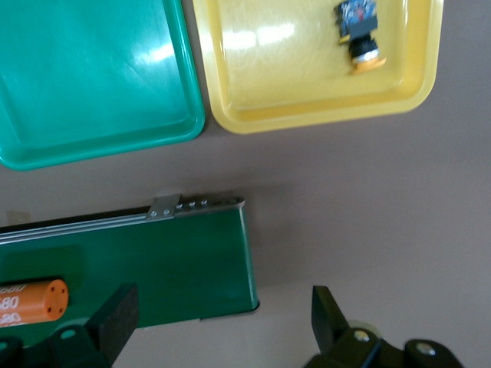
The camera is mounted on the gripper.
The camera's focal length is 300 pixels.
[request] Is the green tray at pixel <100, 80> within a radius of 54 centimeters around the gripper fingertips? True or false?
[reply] true
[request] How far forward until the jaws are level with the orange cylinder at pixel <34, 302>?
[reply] Approximately 15.8 centimeters.
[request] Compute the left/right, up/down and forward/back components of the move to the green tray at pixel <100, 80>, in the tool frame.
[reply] In the end effector's own frame, reaching the green tray at pixel <100, 80> takes a move of 16.0 centimeters to the left, 16.0 centimeters up and 20.3 centimeters forward.
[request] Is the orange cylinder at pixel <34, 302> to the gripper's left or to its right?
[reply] That's left.
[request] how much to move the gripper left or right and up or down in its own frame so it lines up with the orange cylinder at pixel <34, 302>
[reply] It's 22.6 centimeters to the left and 9.0 centimeters down in the gripper's frame.
